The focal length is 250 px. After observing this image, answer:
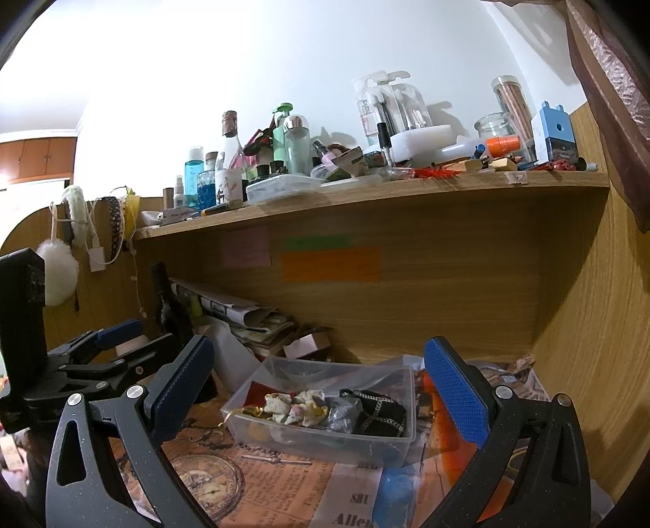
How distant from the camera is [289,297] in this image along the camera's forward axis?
0.551 m

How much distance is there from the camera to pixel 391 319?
46.6 centimetres

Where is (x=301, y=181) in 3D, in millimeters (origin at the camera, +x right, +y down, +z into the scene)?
(-18, -90, 245)

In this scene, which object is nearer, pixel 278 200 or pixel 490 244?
pixel 278 200

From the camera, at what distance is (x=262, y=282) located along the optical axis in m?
0.573

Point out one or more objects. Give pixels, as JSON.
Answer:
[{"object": "dark chain-trimmed pouch", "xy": [380, 410]}, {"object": "white pompom", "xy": [61, 269]}]

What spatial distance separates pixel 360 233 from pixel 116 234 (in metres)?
0.482

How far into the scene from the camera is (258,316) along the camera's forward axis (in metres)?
0.513

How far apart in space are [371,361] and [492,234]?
1.147 feet

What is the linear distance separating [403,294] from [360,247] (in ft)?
0.386

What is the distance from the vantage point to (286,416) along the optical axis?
268 millimetres

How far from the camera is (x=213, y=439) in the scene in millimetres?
314

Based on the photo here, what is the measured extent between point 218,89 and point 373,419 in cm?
83.1

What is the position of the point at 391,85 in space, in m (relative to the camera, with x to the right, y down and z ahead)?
(0.124, -0.314, 0.330)

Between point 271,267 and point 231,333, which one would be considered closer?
point 231,333

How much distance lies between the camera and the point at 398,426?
0.286 metres

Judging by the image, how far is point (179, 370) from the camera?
0.073m

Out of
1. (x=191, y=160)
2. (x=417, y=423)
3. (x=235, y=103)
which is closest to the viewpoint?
(x=417, y=423)
